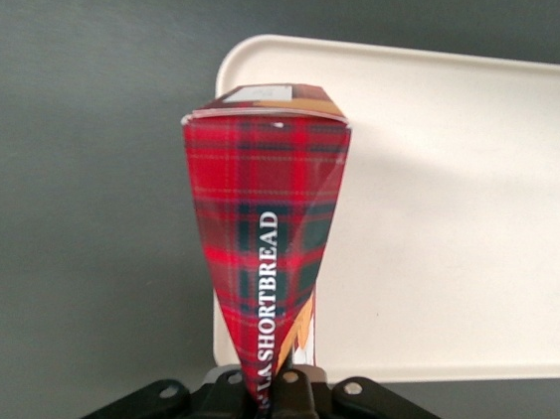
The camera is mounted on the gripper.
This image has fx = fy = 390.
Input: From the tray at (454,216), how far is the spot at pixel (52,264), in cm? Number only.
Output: 30.8
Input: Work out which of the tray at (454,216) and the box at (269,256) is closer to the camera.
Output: box
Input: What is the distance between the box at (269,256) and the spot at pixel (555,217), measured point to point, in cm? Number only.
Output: 31.1
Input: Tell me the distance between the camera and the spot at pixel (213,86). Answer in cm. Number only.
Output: 26.3
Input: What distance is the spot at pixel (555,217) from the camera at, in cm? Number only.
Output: 30.8
